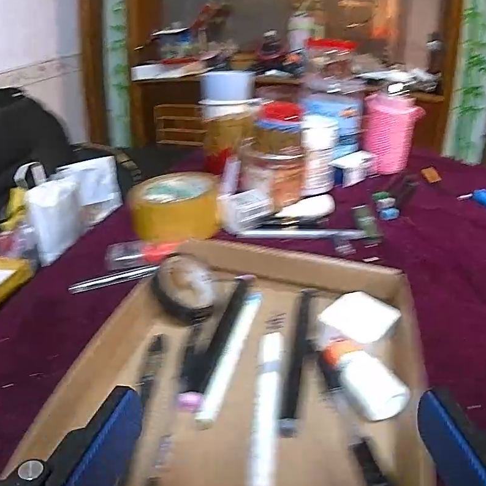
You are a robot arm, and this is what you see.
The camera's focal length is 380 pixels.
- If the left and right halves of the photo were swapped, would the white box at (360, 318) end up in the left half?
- yes
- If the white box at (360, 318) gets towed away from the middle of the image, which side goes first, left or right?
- right
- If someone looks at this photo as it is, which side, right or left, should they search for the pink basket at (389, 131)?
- right
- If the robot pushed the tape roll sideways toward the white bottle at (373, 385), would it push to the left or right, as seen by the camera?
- right
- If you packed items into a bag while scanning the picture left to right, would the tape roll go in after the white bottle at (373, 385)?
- no
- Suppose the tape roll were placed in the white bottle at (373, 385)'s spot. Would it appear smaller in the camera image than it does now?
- no
